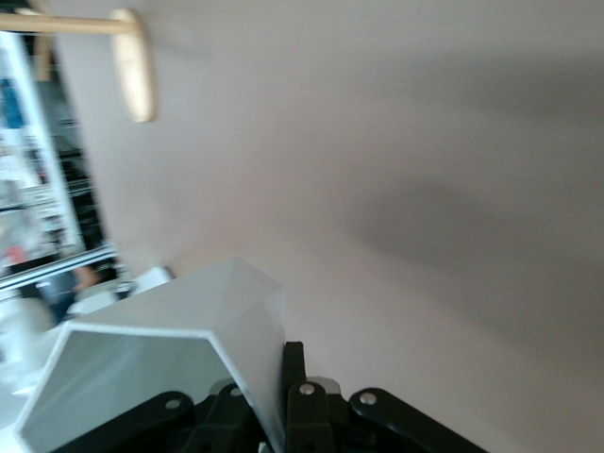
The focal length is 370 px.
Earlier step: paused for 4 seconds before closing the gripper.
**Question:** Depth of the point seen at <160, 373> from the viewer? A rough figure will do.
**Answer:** 167mm

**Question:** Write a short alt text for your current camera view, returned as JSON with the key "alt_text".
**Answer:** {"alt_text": "Black gripper fingers at a white, angular open-ended object, with a plain pale surface behind and a blurry cluttered area at left"}

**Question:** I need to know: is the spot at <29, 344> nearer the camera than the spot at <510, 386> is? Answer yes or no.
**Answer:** No

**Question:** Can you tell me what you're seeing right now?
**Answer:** I see my black gripper at a white, flat-sided object with an open end, against a plain beige-grey surface, with a wooden peg-like piece at the upper left and a blurred, cluttered area along the left side.

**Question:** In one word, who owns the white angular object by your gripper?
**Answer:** Unknown

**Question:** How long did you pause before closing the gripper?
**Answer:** 4 seconds

